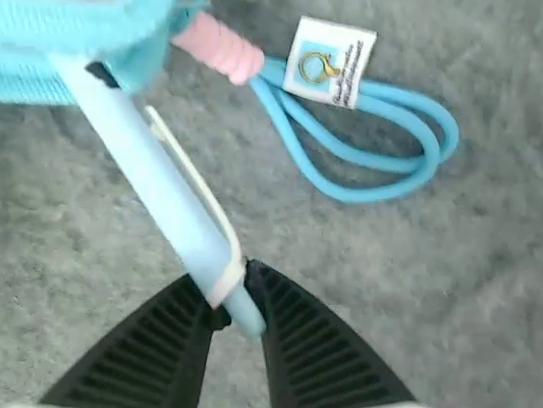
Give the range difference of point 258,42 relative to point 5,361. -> approximately -30 mm
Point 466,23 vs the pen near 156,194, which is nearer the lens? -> the pen near 156,194
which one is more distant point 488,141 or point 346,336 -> point 488,141
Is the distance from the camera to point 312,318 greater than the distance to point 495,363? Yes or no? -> no
